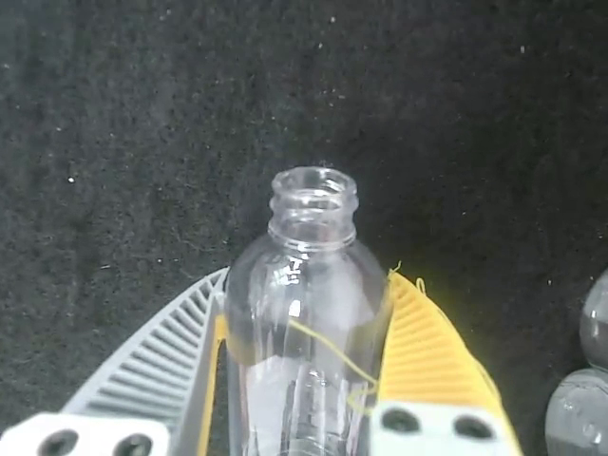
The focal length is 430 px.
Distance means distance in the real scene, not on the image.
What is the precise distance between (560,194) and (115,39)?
0.133 meters

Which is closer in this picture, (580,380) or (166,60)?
(166,60)

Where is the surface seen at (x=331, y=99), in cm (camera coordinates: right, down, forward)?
(1.0, -3.4, 11.9)

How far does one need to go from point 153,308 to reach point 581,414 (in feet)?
0.477

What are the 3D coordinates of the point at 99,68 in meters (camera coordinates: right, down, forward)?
(-0.051, -0.041, 0.115)

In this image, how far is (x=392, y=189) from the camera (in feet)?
0.420

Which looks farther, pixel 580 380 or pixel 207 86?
pixel 580 380

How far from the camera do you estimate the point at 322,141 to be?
0.402ft

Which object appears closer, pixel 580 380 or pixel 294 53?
pixel 294 53

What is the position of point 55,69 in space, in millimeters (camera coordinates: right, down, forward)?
(-63, -41, 115)

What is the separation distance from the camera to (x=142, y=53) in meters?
0.114

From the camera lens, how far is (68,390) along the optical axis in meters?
0.152

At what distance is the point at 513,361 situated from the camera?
15.0cm

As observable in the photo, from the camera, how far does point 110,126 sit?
120 millimetres

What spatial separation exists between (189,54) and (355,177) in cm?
5.6

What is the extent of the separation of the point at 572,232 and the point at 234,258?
4.12 inches

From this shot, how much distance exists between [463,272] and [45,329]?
0.137 m

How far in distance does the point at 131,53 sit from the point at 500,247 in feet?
0.396

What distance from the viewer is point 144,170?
0.409 ft

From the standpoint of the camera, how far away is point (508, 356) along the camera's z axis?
149 millimetres

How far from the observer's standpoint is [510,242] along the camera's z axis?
0.441ft
